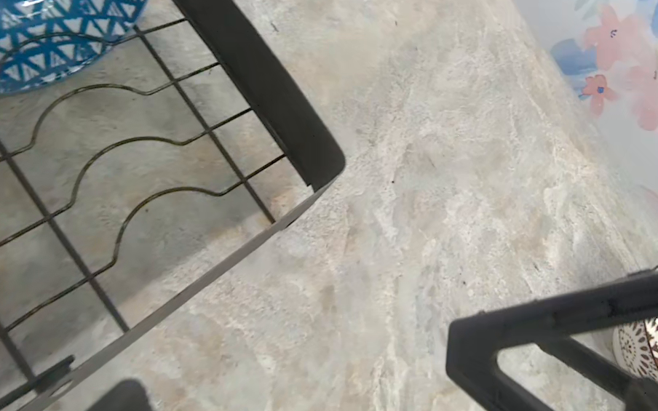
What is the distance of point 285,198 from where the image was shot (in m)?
0.34

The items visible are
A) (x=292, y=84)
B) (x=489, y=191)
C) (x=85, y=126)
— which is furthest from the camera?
(x=489, y=191)

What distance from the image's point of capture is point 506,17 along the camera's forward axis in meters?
0.51

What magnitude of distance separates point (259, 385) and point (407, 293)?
0.11 metres

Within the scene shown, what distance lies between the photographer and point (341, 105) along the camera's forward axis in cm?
37.8

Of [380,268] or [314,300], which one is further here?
[380,268]

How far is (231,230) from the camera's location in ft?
1.03

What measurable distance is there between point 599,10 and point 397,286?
0.42 meters

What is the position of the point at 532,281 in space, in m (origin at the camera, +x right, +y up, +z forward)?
(0.168, -0.057, 0.395)

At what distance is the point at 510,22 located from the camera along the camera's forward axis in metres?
0.51

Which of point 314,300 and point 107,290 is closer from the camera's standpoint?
point 107,290

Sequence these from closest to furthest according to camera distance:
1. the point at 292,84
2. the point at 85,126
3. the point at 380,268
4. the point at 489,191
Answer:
the point at 292,84 → the point at 85,126 → the point at 380,268 → the point at 489,191

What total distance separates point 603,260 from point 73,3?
1.495ft

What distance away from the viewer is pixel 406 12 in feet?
1.46

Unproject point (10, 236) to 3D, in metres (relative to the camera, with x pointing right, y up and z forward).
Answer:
(-0.155, -0.011, 0.267)

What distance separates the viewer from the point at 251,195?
0.33m

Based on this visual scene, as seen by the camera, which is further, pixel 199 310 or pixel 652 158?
pixel 652 158

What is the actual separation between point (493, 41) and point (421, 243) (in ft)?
0.80

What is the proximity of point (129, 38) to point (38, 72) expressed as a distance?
1.95 inches

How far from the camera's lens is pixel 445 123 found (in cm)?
41.6

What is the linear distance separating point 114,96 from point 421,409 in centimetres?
26.4

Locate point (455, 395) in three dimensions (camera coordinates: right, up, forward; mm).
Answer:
(86, -115, 337)

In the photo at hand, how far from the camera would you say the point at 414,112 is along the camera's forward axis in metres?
0.41
